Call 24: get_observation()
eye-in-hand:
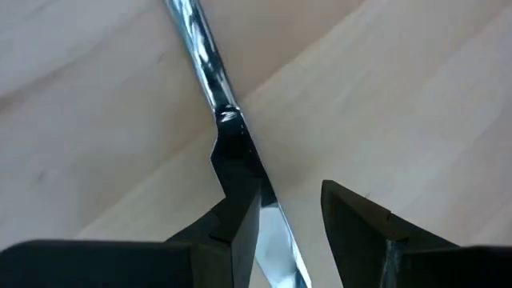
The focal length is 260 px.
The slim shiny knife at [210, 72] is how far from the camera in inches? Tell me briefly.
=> Approximately 3.7 inches.
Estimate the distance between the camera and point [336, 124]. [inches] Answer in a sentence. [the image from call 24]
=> I'd estimate 4.3 inches.
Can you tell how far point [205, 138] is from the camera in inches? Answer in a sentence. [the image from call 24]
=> It's roughly 3.8 inches from the lens.
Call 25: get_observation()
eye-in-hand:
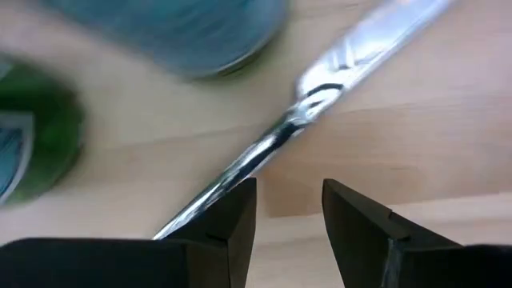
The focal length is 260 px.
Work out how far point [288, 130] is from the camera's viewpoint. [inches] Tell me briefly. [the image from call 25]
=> Depth: 5.1 inches.
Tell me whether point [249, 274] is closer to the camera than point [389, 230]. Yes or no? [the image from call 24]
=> No.
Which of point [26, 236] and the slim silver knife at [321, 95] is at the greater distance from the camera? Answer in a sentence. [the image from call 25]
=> Point [26, 236] is the more distant one.
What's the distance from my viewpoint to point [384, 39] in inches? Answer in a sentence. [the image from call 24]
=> It's 4.2 inches away.
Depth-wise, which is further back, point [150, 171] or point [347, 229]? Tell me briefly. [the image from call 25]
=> Point [150, 171], by depth.
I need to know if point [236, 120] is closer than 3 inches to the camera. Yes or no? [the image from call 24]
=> No.
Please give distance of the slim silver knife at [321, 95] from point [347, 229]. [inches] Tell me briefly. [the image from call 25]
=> About 2.7 inches, straight-line.
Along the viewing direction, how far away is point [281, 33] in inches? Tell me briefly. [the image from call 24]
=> About 3.8 inches from the camera.
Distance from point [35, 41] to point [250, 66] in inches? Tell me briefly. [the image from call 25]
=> Close to 4.8 inches.
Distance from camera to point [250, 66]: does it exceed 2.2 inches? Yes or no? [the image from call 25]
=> Yes.
